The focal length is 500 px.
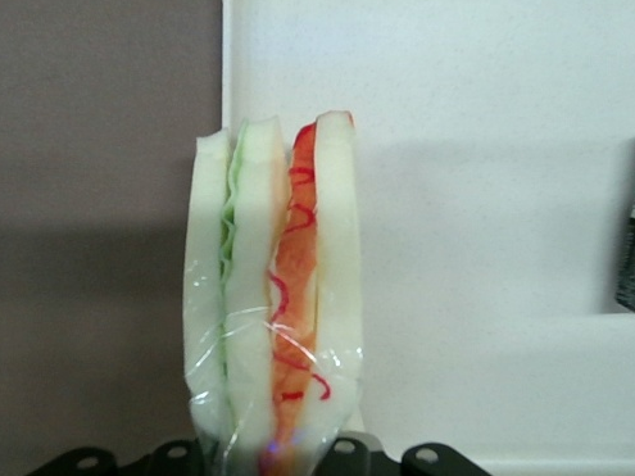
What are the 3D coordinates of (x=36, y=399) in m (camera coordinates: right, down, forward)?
(-0.123, 0.071, 0.222)

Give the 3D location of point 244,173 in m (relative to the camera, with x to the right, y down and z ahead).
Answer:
(-0.019, -0.017, 0.130)

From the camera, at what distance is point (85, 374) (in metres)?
0.220

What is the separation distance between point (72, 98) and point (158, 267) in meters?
0.074

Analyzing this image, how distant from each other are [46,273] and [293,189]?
136 millimetres

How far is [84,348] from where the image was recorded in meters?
0.218

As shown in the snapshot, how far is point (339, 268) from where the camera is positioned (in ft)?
0.397

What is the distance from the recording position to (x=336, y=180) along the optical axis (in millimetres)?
131

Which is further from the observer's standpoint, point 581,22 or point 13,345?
point 13,345

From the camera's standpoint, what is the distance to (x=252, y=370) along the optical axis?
0.112 meters

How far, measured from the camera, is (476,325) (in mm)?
217

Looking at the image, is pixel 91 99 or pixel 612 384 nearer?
pixel 91 99

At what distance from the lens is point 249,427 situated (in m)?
0.110

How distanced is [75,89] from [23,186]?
45 millimetres

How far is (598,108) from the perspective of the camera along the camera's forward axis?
199 mm

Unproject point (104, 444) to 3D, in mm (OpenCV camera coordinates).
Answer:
(-96, 94, 227)

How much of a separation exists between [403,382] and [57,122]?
18.0 centimetres

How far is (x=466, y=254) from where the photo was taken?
0.210 metres

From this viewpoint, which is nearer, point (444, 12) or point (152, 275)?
point (444, 12)

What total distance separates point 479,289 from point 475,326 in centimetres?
1.7

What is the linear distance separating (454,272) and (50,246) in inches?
6.67
